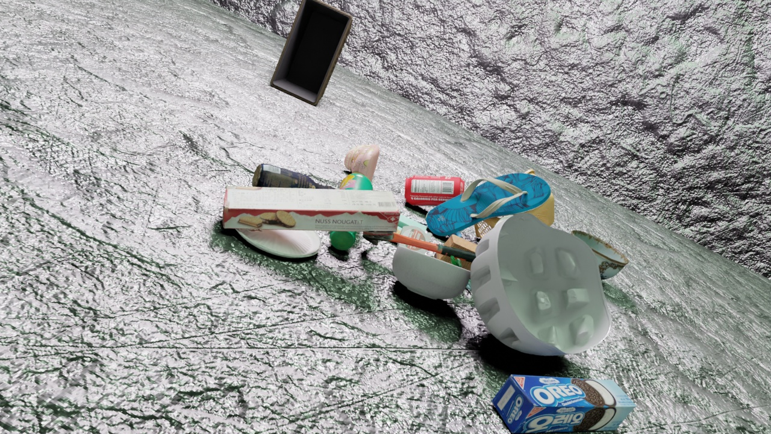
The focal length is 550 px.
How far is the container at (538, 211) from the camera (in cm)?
134.4
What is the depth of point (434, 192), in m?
1.322
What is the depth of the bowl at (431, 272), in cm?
93.0
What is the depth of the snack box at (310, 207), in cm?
88.5
